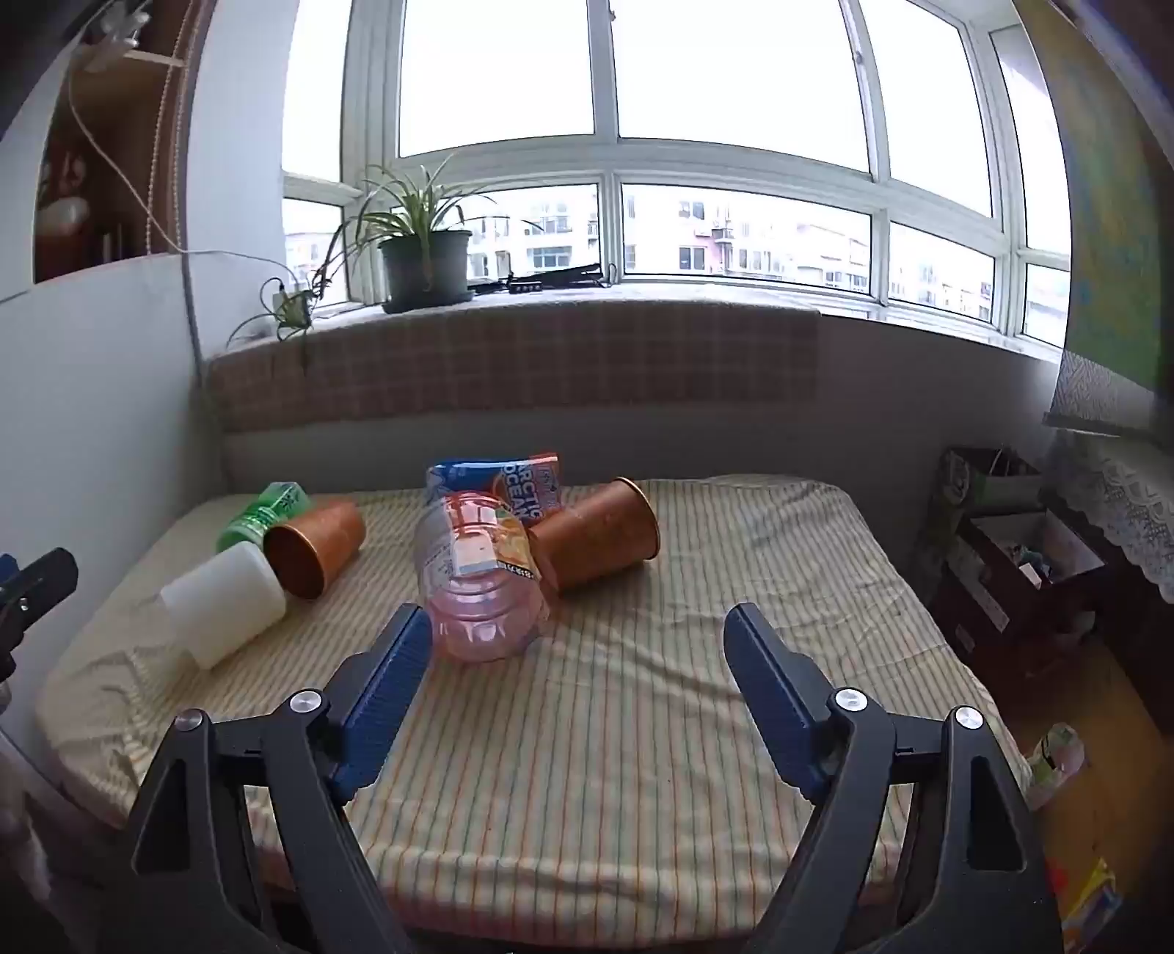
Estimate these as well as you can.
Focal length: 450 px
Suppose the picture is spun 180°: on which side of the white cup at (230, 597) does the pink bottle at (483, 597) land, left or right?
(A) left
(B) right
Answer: A
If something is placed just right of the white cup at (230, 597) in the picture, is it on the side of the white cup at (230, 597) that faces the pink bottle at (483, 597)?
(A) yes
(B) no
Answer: A
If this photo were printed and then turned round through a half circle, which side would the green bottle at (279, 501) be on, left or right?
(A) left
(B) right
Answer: B
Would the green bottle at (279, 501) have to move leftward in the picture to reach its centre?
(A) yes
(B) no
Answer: B
